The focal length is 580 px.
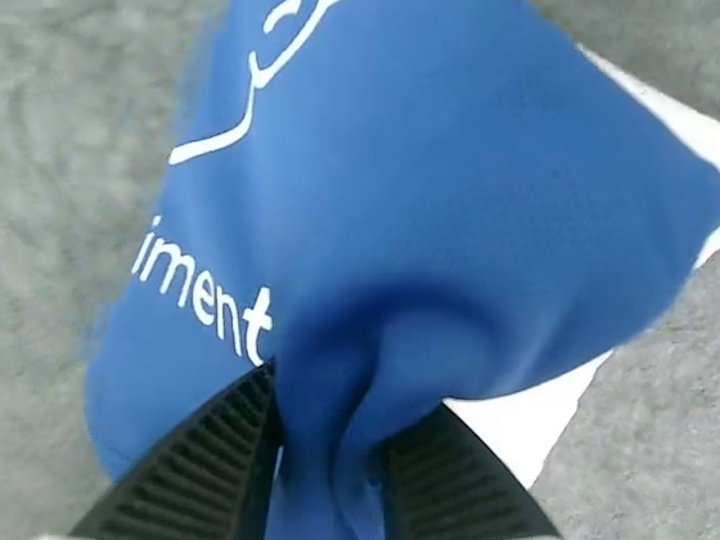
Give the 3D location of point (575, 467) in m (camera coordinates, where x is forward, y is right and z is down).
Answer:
(0.253, 0.095, 0.087)

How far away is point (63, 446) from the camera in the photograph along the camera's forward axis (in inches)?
8.88

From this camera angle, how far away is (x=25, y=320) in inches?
8.39

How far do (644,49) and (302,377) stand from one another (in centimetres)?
18.1

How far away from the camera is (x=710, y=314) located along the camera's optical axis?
242 millimetres

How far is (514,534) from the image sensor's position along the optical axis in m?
0.08

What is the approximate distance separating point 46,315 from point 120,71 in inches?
3.59

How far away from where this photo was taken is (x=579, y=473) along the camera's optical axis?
0.25m

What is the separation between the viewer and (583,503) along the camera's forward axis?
258 mm

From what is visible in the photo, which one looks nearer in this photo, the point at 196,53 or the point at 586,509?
the point at 196,53

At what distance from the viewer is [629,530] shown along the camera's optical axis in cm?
26.4

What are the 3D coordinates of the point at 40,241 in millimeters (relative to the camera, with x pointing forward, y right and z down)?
(207, -113, -10)

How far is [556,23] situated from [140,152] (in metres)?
0.15

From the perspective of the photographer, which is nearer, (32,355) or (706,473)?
(32,355)

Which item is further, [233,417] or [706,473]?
[706,473]

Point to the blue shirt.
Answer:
(458, 188)

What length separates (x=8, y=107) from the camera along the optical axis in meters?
0.20

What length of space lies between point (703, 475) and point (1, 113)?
12.54 inches
